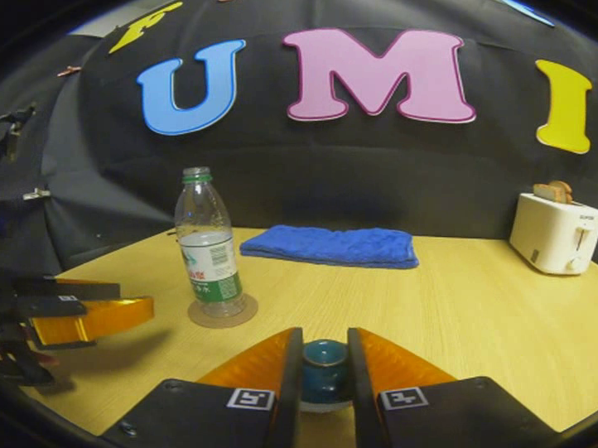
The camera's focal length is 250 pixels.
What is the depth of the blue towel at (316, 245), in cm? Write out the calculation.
Actual size: about 33.6 cm
Edges: (244, 243), (412, 249)
Size in the image = sqrt((412 - 244)^2 + (249 - 243)^2) = 168 px
Distance from the camera = focal length * actual size / size in the image = 250 * 33.6 / 168 = 50.0 cm
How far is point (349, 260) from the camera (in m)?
0.448
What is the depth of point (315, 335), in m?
0.267
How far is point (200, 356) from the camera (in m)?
0.220
